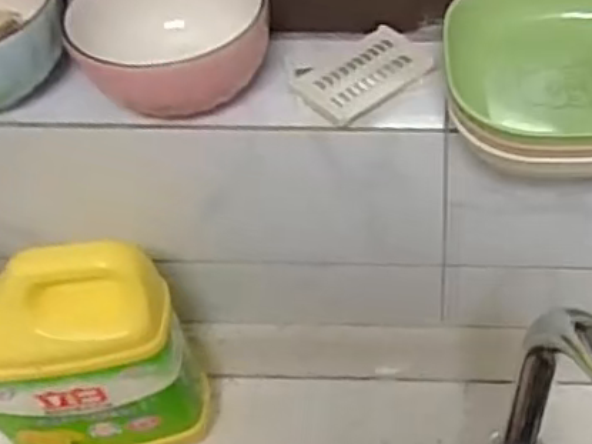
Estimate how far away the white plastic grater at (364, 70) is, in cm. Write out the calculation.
Opposite edges: (320, 115), (430, 44)
Actual size ≈ 8.3 cm
Size in the image = √((430 - 320)² + (115 - 44)²) = 131 px
Focal length ≈ 810 px
Depth = focal length × actual size / size in the image = 810 × 8.3 / 131 = 51.3 cm
